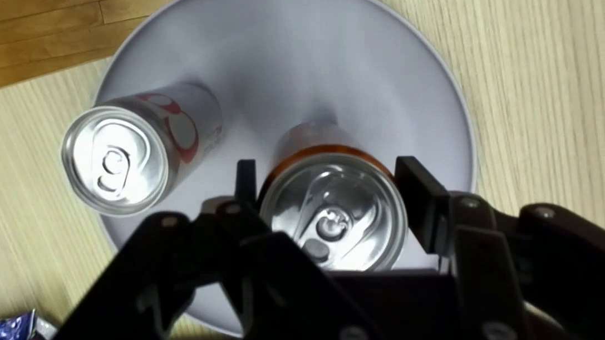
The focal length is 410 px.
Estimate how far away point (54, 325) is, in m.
0.36
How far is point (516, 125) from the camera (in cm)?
26.3
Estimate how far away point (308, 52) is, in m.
0.27
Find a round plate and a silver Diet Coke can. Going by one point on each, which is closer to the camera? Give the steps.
Round plate: at (304, 53), depth ≈ 26.7 cm
Silver Diet Coke can: at (141, 139), depth ≈ 18.5 cm
Depths: 18.5 < 26.7
Closer: silver Diet Coke can
